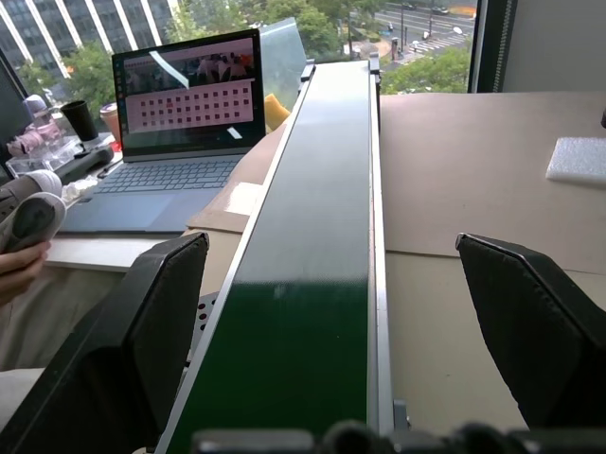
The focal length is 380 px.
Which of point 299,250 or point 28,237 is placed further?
point 28,237

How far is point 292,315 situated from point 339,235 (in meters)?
0.062

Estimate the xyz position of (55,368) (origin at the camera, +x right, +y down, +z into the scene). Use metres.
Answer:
(-0.038, 0.022, 0.056)

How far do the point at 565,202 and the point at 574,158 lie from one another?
0.075m

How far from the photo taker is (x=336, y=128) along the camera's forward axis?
0.344 meters

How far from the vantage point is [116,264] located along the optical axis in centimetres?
49.2

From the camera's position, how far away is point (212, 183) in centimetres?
59.9

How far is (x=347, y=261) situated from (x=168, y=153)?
2.033ft

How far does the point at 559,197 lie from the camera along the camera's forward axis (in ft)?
1.129

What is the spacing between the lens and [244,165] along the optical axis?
0.465 metres

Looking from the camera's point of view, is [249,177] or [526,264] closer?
[526,264]

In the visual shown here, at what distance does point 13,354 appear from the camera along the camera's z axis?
468mm

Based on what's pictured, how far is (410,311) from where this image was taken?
10.35 inches

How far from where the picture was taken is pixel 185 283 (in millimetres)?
86

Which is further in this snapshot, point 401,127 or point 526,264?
point 401,127

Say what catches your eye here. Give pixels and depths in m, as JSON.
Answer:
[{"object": "shoes", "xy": [28, 214], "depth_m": 0.400}]

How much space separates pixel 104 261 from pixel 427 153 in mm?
445

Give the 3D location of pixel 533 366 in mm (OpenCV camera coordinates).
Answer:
(45, 27, 72)
